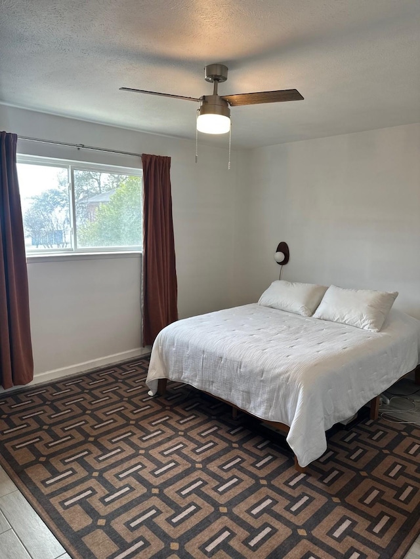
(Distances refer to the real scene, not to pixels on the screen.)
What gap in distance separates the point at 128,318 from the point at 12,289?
130 centimetres

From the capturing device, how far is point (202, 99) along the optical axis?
2.27m

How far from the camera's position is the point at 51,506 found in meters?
1.99

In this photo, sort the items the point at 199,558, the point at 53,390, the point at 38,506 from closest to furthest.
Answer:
the point at 199,558, the point at 38,506, the point at 53,390

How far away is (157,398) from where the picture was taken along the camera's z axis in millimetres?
3230

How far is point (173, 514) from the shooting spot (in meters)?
1.93

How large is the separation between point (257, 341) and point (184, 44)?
1930 millimetres

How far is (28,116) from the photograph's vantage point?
3213 mm

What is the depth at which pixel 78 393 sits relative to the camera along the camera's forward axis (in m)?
3.31

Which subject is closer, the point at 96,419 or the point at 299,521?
the point at 299,521

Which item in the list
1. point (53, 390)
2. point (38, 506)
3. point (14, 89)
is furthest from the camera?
point (53, 390)

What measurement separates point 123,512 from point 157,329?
236 centimetres

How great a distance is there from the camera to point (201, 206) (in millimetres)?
4645

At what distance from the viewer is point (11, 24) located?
5.84 ft

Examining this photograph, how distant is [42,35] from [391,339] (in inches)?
118

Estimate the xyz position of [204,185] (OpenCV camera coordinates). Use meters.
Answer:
(-0.07, -1.15, 4.65)

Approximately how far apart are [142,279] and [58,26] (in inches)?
103

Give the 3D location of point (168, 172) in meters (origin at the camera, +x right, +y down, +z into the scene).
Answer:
(-0.45, -1.17, 4.15)

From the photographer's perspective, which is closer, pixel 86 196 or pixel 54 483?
pixel 54 483

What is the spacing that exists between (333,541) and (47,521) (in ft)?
4.57

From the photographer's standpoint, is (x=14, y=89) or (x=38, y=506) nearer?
(x=38, y=506)

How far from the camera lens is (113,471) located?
7.44 feet

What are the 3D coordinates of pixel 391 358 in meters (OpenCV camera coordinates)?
(1.38, 0.60, 2.88)
